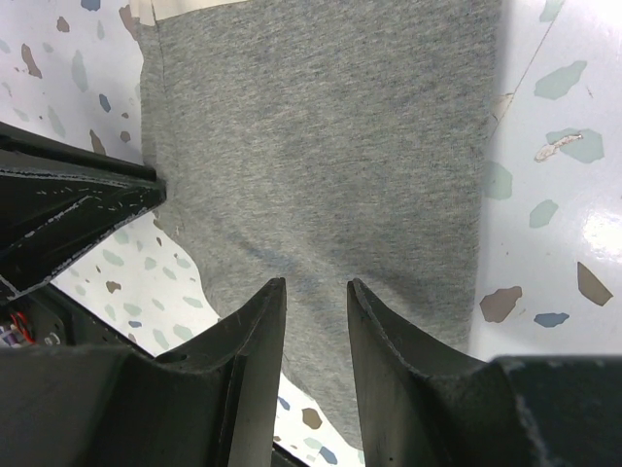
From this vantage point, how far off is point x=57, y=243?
180 mm.

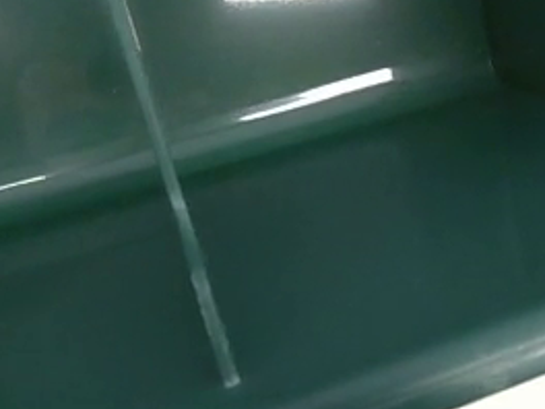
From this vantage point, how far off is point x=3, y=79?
131 mm.

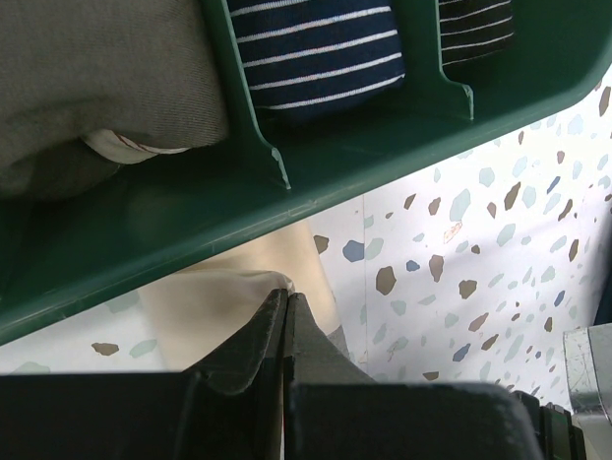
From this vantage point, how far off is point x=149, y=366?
170 mm.

